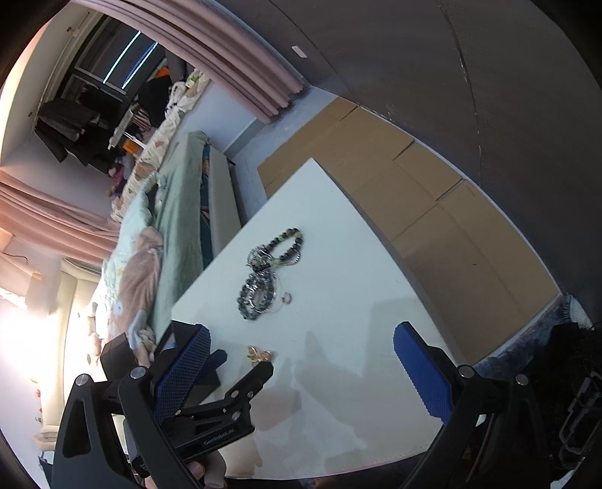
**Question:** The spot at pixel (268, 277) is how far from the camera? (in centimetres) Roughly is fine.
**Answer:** approx. 29 cm

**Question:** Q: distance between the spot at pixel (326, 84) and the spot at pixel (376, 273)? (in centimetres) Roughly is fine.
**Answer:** approx. 138 cm

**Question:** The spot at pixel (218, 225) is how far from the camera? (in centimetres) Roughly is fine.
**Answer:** approx. 89 cm

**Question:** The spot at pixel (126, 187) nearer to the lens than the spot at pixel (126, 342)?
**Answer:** no

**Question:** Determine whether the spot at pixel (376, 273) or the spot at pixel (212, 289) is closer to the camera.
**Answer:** the spot at pixel (376, 273)

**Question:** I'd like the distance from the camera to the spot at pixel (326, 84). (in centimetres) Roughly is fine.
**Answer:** approx. 110 cm

